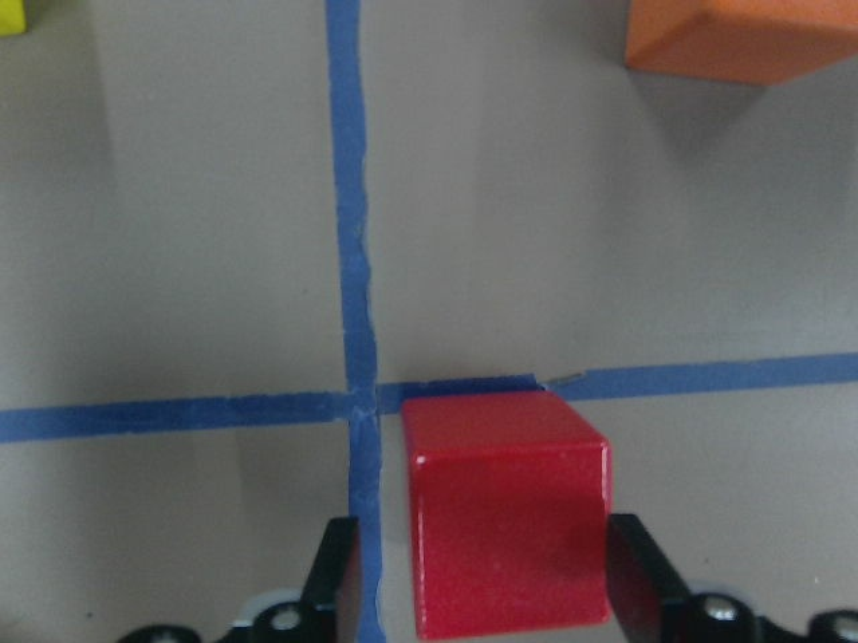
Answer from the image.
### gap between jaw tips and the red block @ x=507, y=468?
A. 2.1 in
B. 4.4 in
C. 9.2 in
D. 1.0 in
D. 1.0 in

